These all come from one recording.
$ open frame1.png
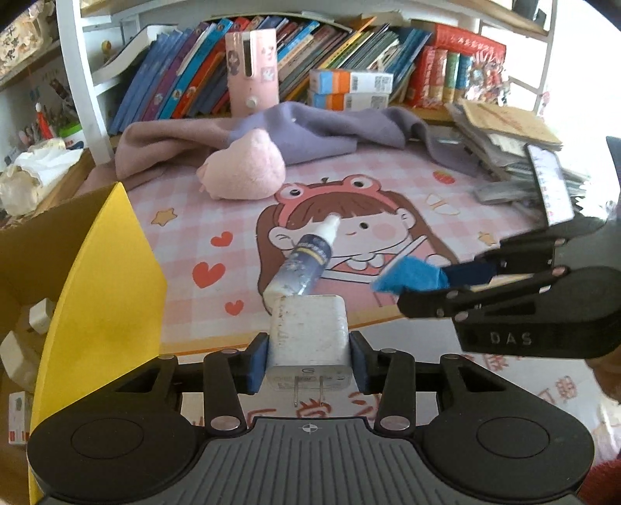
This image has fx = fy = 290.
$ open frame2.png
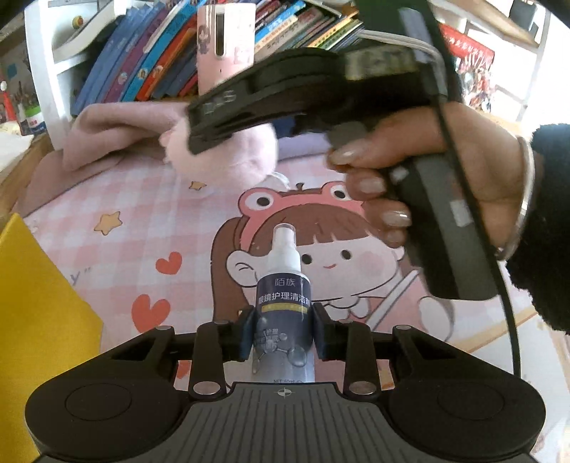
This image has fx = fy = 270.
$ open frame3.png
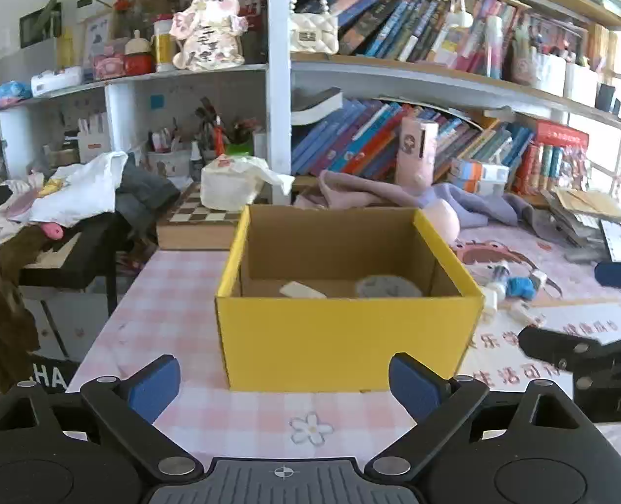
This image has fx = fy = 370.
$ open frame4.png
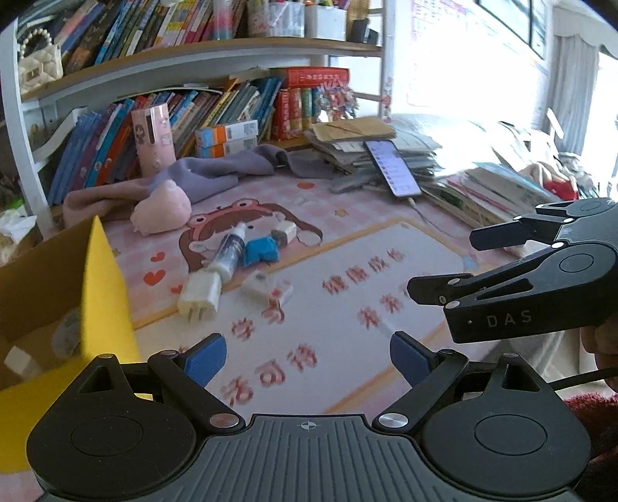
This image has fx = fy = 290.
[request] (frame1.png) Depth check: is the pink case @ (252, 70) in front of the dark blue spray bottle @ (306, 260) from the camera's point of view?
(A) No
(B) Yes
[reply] (A) No
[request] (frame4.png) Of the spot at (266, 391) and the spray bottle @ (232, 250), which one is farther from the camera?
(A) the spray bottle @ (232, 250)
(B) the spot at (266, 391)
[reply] (A) the spray bottle @ (232, 250)
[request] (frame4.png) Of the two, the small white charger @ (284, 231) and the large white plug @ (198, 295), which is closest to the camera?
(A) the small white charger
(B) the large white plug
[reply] (B) the large white plug
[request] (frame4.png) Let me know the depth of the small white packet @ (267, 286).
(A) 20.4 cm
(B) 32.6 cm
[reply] (B) 32.6 cm
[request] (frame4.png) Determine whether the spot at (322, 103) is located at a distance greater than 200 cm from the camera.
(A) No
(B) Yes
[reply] (A) No
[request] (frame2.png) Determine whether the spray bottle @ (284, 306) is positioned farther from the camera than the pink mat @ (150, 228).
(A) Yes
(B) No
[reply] (B) No
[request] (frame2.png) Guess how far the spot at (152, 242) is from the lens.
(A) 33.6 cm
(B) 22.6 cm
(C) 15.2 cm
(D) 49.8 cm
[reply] (B) 22.6 cm
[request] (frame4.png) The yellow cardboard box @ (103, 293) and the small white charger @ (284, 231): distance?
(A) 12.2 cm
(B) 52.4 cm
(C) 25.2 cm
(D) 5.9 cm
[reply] (C) 25.2 cm
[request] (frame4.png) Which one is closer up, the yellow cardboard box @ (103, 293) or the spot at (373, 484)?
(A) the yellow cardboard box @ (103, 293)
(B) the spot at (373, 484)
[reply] (B) the spot at (373, 484)
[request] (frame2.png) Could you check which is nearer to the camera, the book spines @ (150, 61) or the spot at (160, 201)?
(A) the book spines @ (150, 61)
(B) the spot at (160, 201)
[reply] (B) the spot at (160, 201)
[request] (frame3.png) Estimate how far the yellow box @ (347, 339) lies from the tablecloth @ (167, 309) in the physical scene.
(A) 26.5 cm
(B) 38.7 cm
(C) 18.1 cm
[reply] (A) 26.5 cm
